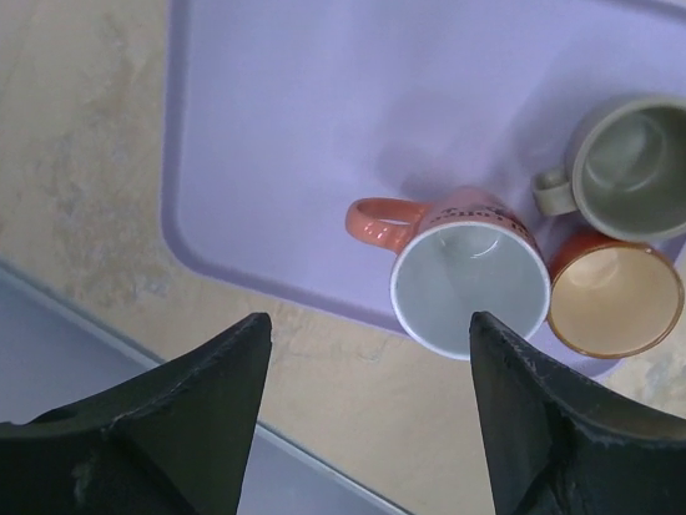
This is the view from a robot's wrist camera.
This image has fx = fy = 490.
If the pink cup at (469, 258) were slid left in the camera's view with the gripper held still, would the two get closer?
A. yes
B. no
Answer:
A.
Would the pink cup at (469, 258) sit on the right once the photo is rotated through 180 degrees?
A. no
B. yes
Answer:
A.
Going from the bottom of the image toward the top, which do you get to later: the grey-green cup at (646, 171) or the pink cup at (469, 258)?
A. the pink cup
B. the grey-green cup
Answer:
B.
